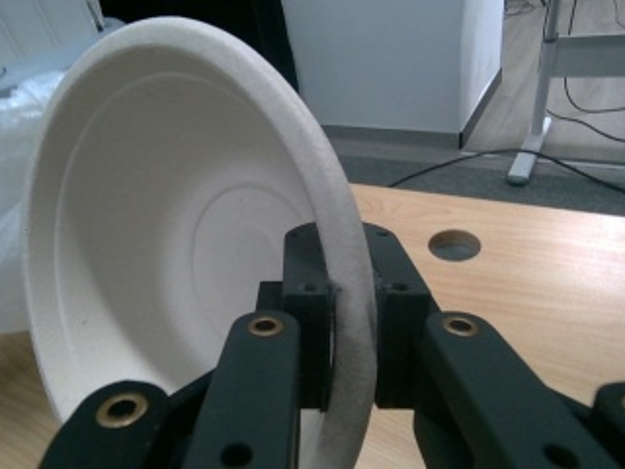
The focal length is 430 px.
Between the spot at (432, 124) and the spot at (309, 401), which is at greater depth?
spot at (432, 124)
the depth at the spot at (364, 61), in metres?
1.756
Does the camera see the spot at (563, 184) from a shorter distance than the spot at (514, 237)? Reply YES or NO.
NO
